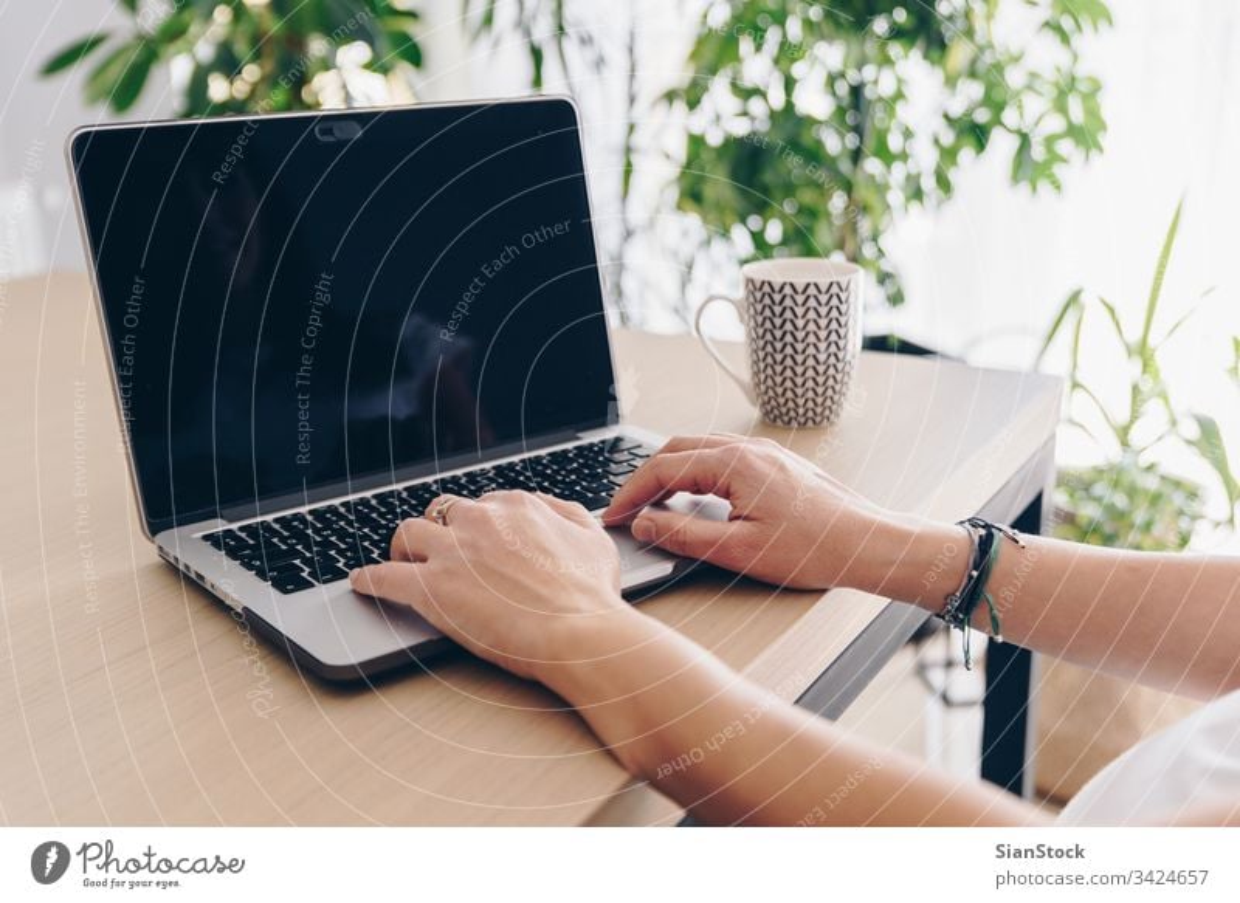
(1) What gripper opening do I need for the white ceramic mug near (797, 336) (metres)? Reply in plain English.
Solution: In reality, the white ceramic mug near (797, 336) is 0.101 metres wide.
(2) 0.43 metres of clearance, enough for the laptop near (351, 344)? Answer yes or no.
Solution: yes
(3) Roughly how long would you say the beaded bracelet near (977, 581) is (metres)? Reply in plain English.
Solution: A ruler laid along the beaded bracelet near (977, 581) would read about 0.079 metres.
